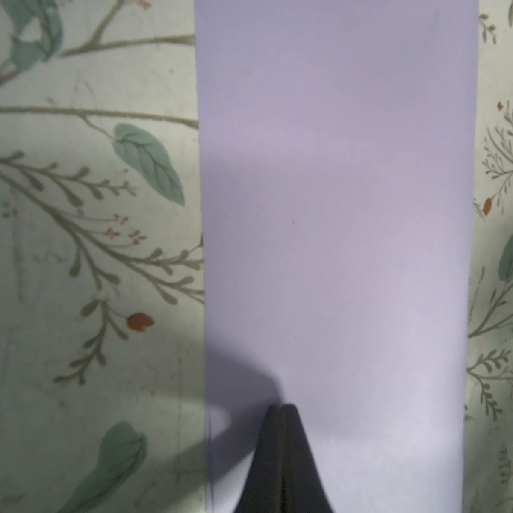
With respect to the gripper tips, the lateral displacement of the paper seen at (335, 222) is 2.0 centimeters right.
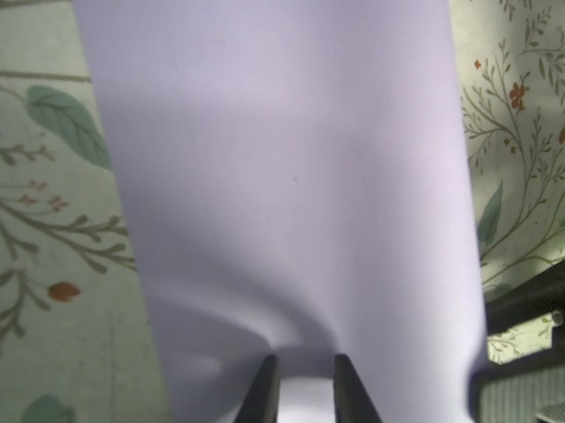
With respect to the gripper tips, the lateral displacement of the paper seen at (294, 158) is 0.3 centimeters left.
